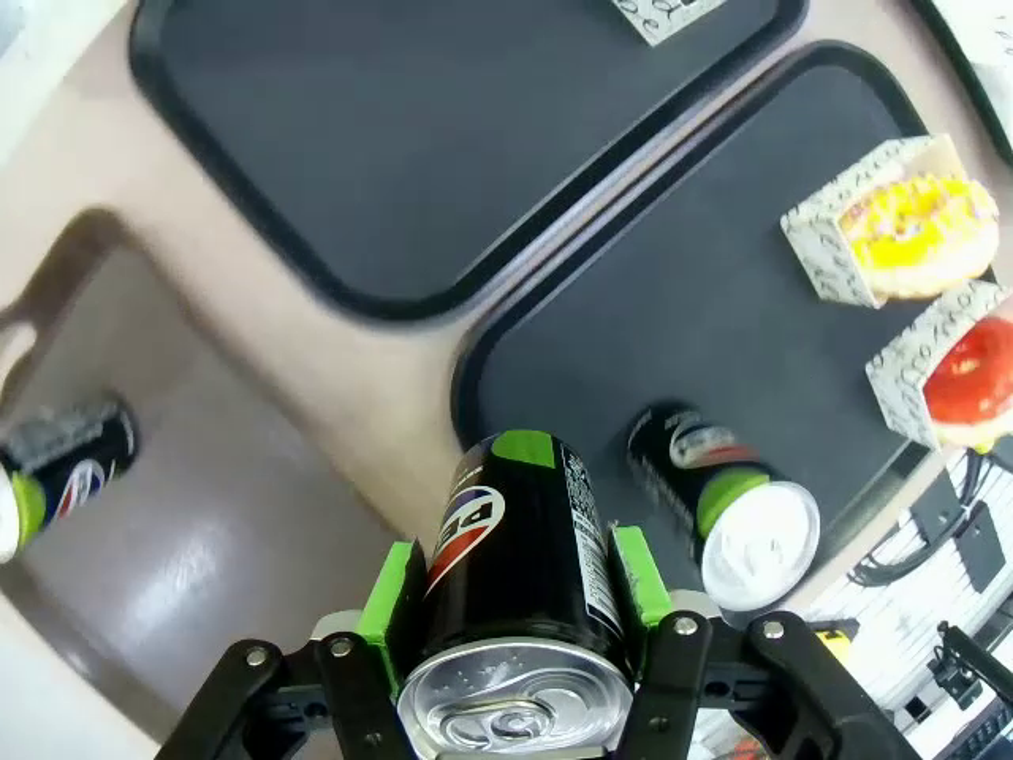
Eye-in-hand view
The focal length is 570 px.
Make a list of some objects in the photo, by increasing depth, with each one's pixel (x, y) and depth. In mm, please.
- patterned paper food box: [812, 228]; 257 mm
- black tray: [398, 155]; 265 mm
- patterned paper food box: [898, 376]; 279 mm
- black tray: [695, 290]; 291 mm

